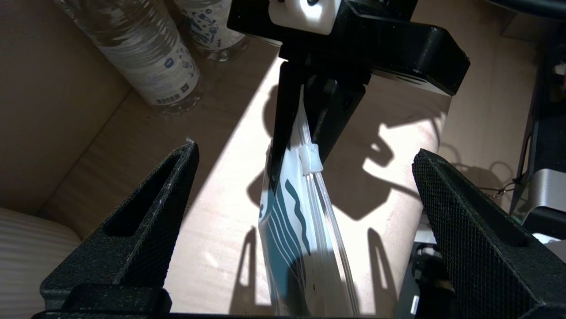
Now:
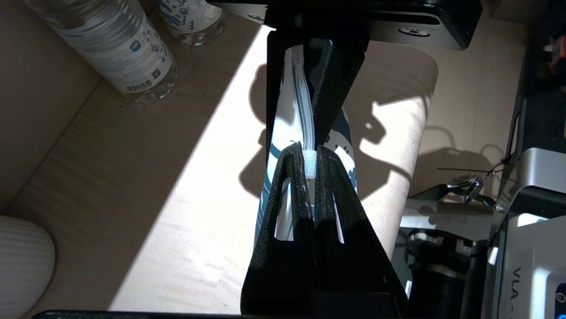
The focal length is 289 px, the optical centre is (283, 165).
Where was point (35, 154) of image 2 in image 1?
[68, 160]
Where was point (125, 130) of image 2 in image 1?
[152, 139]
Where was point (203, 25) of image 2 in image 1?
[229, 42]
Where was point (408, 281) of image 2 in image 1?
[415, 296]
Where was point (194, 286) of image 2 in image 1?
[216, 293]
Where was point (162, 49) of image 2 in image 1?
[192, 65]
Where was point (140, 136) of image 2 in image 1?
[166, 146]
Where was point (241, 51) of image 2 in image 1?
[263, 67]
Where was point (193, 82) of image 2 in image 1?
[217, 96]
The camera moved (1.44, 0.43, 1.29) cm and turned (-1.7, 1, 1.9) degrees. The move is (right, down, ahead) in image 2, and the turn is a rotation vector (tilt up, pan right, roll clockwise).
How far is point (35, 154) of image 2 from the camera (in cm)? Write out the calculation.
Match in image 1: (68, 160)
Lens distortion: small
With the camera's turn undone = (68, 160) rotated by (1.7, -1, -1.9) degrees = (60, 159)
Parallax in x = 60 − 35 = 25 px
Pixels from centre = 60 − 283 = -223 px
Depth = (focal length × move right − pixels from centre × move ahead) ÷ parallax = (289 × 1.44 − (-223) × 1.29) ÷ 25 = (416.16 − (-287.67)) ÷ 25 = 703.83 ÷ 25 = 28.2 cm
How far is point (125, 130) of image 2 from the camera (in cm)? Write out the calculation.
Match in image 1: (152, 139)
Lens distortion: small
With the camera's turn undone = (152, 139) rotated by (1.7, -1, -1.9) degrees = (145, 135)
Parallax in x = 145 − 125 = 20 px
Pixels from centre = 145 − 283 = -138 px
Depth = (focal length × move right − pixels from centre × move ahead) ÷ parallax = (289 × 1.44 − (-138) × 1.29) ÷ 20 = (416.16 − (-178.02)) ÷ 20 = 594.18 ÷ 20 = 29.7 cm
